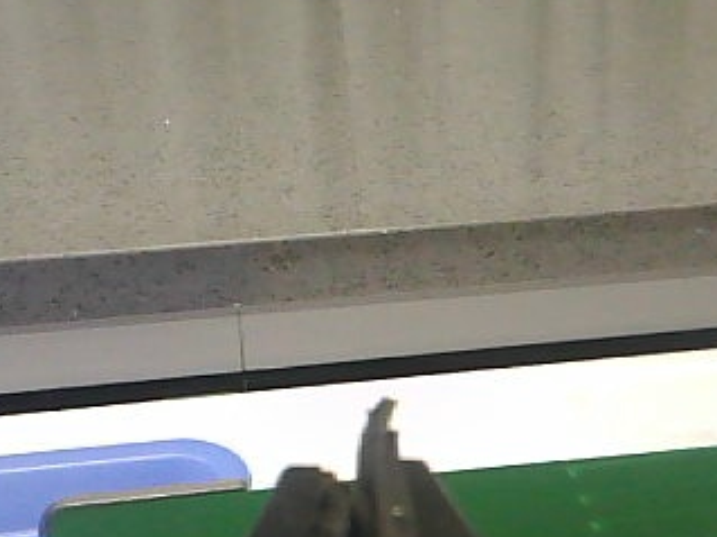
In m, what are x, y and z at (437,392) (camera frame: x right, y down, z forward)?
(0.044, 0.069, 0.615)

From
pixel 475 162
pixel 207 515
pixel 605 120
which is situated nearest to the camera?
pixel 207 515

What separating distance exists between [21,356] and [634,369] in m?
0.34

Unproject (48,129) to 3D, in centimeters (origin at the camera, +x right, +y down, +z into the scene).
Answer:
(-20.9, -9.4, 74.3)

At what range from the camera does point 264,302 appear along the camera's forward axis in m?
0.60

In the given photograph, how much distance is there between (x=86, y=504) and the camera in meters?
0.43

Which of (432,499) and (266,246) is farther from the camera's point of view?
(266,246)

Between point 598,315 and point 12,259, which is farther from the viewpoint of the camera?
point 598,315

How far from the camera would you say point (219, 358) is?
2.033 feet

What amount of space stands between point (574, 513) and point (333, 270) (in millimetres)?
220

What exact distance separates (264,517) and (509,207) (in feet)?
1.68

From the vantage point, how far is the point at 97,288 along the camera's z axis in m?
0.58

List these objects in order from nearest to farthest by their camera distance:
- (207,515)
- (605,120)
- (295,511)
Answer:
1. (295,511)
2. (207,515)
3. (605,120)

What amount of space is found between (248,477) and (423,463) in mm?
404

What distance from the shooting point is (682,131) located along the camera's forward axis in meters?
0.69

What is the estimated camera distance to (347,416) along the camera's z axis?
59.5cm

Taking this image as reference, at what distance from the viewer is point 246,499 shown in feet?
1.41

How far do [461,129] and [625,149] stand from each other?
0.351 feet

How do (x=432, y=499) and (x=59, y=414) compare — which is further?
(x=59, y=414)

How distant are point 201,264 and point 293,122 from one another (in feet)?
0.61

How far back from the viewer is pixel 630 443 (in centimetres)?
56.5

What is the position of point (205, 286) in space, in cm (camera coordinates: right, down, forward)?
(-8.2, 1.0, 58.7)

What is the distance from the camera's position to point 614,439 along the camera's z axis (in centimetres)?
57.0
